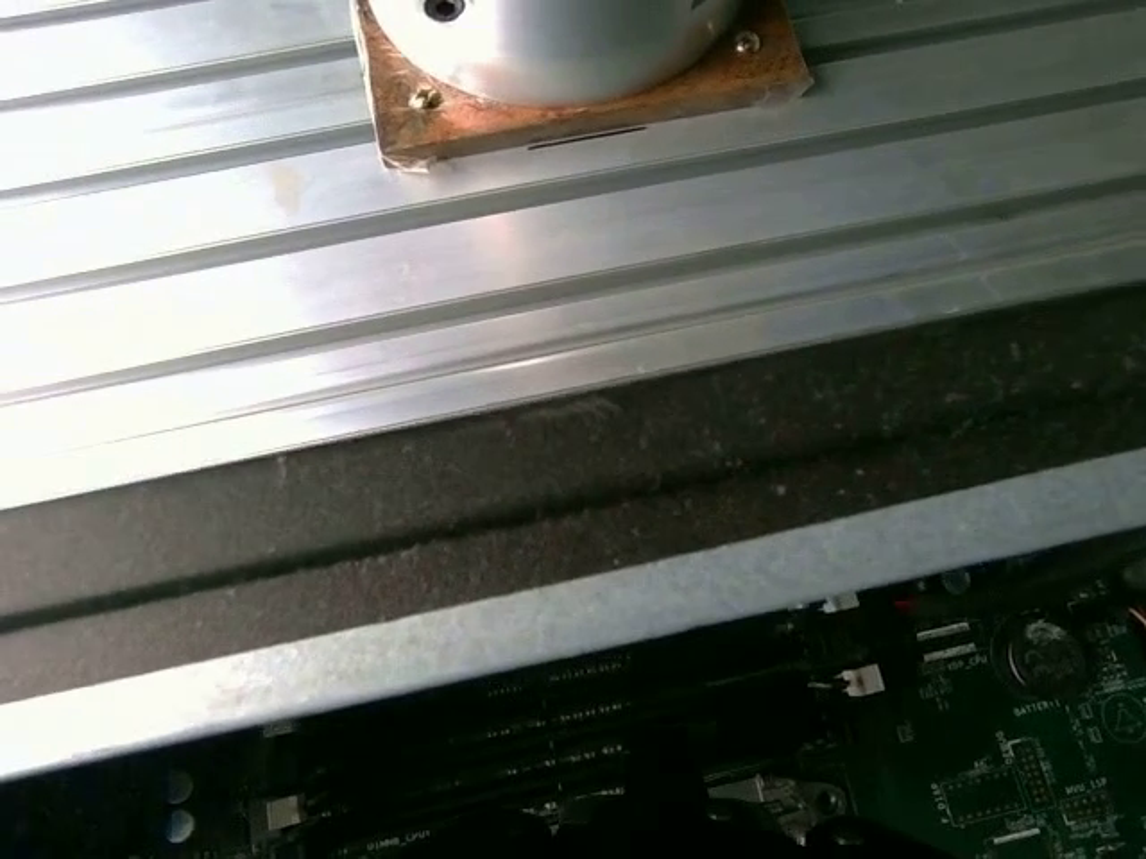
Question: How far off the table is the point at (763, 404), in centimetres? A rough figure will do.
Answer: It's 17 cm up.

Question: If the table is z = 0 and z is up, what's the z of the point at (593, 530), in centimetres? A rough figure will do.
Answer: It's 17 cm up.

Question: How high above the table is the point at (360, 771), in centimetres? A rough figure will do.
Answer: It's 3 cm up.

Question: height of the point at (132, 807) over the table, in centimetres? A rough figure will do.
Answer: It's 3 cm up.

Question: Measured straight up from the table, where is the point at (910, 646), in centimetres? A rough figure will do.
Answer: It's 2 cm up.

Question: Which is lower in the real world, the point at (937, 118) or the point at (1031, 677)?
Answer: The point at (937, 118) is lower.

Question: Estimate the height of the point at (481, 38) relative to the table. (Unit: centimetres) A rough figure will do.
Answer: It's 3 cm up.

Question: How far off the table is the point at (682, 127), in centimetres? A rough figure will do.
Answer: Its height is 0 cm.

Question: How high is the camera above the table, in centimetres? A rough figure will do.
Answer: It's 22 cm up.

